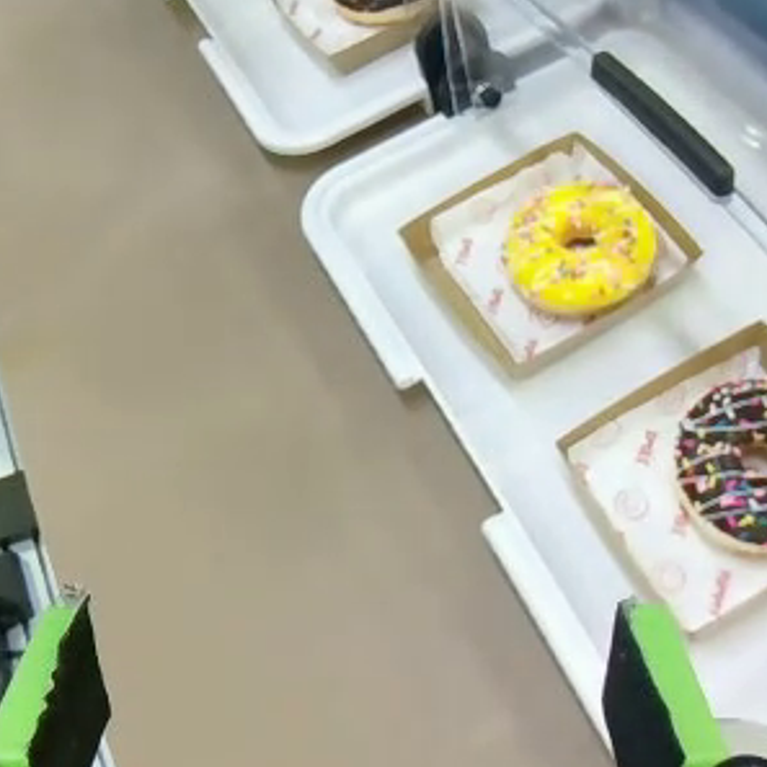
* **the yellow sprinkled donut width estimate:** 0.092 m
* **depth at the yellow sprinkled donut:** 0.540 m
